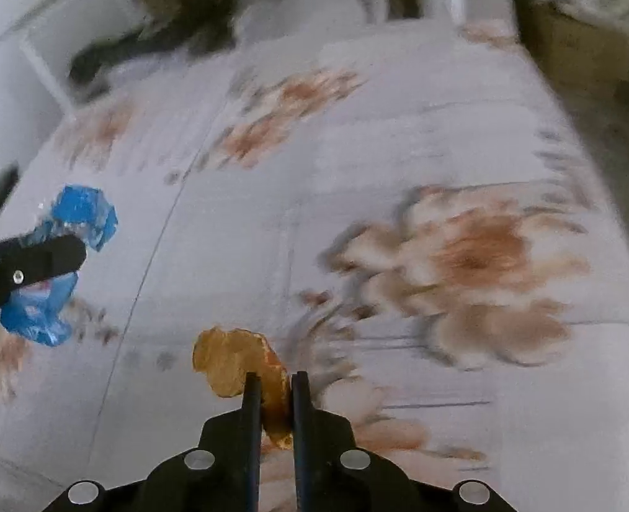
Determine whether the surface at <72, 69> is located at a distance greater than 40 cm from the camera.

Yes

